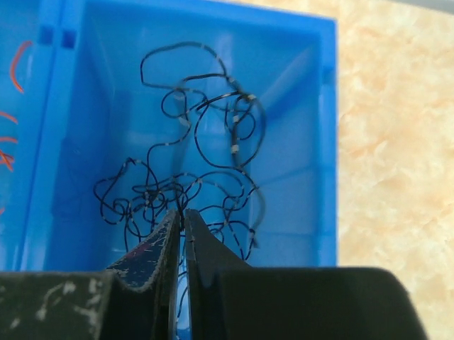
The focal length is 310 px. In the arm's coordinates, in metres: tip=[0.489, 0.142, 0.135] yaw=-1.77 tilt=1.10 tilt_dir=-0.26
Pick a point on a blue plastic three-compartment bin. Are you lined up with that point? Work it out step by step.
Blue plastic three-compartment bin: pixel (86, 109)
Where the gripper would land if lowered straight down: (169, 226)
Gap right in the image ≈ -0.055 m
Gap up in the image ≈ 0.062 m
Image right, in the arm's axes = (cos(yaw), sin(yaw)) = (cos(-1.77), sin(-1.77)) = (-0.198, -0.980)
Image up, in the arm's axes = (-sin(yaw), cos(yaw)) = (0.980, -0.198)
Move = gap right × image right + gap up × image up = -0.055 × (-0.198, -0.980) + 0.062 × (0.980, -0.198) = (0.072, 0.042) m
Target = tip + move = (0.489, 0.142) + (0.072, 0.042) = (0.561, 0.184) m
Length of the move = √(0.072² + 0.042²) = 0.083 m
Lined up (within 0.02 m)? 0.083 ≥ 0.02, so no
